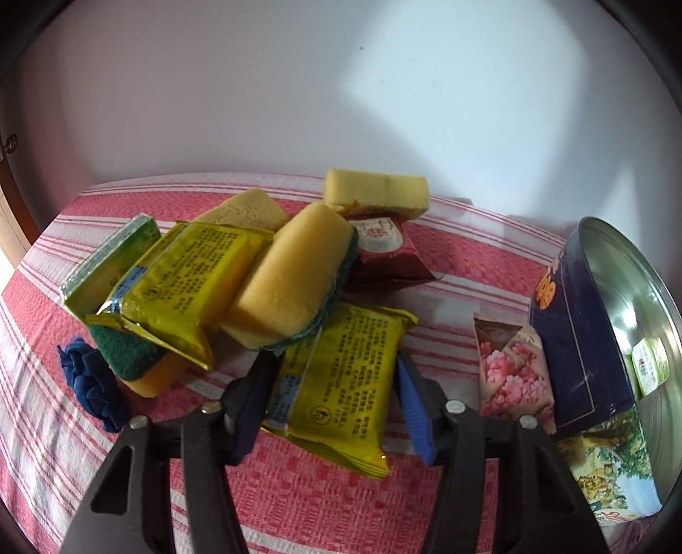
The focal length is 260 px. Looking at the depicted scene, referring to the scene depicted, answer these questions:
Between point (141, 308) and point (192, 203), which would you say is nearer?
point (141, 308)

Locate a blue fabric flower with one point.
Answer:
(92,384)

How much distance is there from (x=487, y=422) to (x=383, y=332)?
0.060 m

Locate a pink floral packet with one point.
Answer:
(514, 371)

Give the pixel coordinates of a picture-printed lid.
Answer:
(610,469)

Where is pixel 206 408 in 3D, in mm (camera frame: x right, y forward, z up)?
(-40, 69, -36)

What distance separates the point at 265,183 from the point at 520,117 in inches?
10.44

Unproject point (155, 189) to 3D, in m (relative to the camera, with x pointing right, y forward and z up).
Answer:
(-0.220, 0.248, 0.127)

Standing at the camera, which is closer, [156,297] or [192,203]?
[156,297]

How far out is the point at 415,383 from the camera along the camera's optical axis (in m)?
0.086

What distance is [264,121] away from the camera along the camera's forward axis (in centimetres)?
21.7

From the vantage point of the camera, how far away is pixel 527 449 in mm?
48

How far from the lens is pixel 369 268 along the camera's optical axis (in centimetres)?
14.1

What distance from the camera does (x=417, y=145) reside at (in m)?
0.209

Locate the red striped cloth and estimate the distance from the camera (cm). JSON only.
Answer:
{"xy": [299, 503], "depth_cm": 8.9}

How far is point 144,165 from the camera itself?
0.887 ft

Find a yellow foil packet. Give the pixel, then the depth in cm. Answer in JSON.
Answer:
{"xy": [341, 384], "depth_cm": 9.7}

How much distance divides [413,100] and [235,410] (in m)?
0.251

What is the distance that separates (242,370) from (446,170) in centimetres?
24.5

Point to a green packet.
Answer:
[111,264]

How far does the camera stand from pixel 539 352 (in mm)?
112

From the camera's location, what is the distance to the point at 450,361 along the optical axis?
5.40 inches
